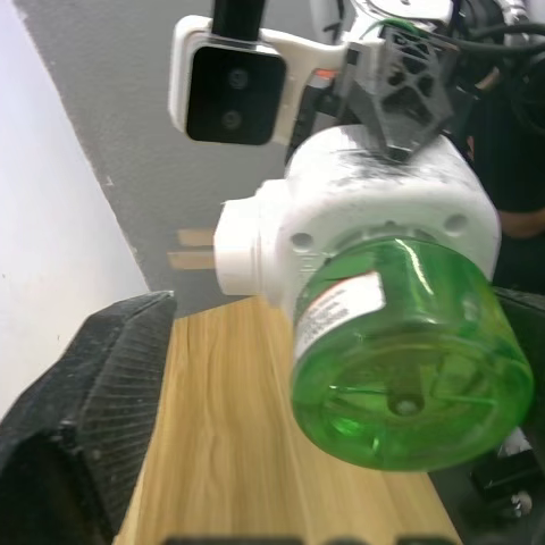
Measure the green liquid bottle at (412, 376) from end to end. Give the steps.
Actual size ≈ 4.9 cm
Opposite edges: (409, 469), (418, 240)
Size in the image = √((418 - 409)² + (469 - 240)²) = 229 px
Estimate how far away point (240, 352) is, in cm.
52.4
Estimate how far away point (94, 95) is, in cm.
65.8
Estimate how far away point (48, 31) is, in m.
0.610
